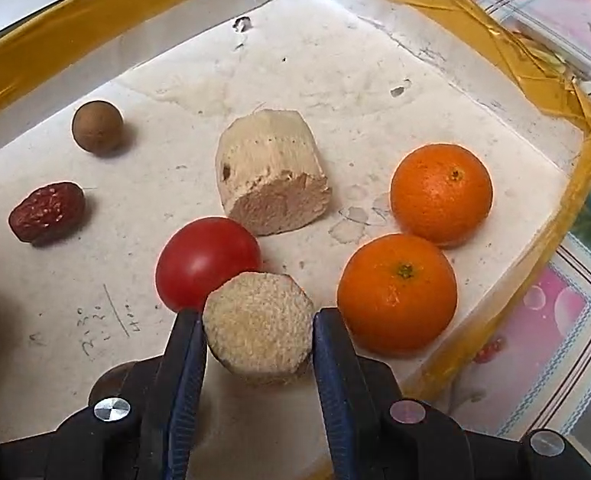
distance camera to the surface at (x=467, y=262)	15.8cm.
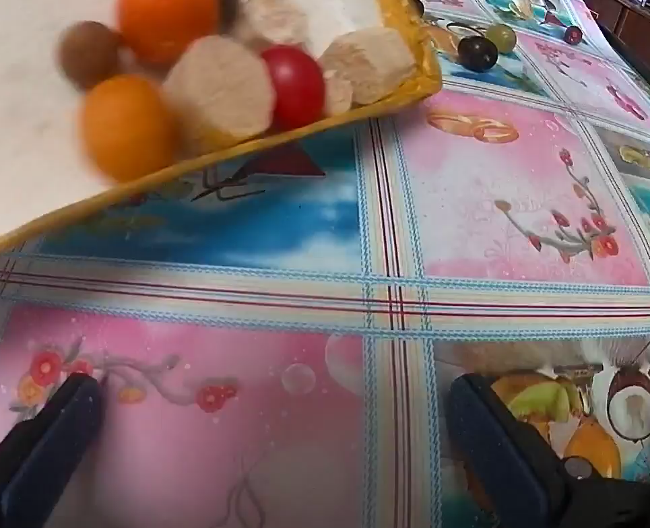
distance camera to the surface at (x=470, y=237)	15.4cm.
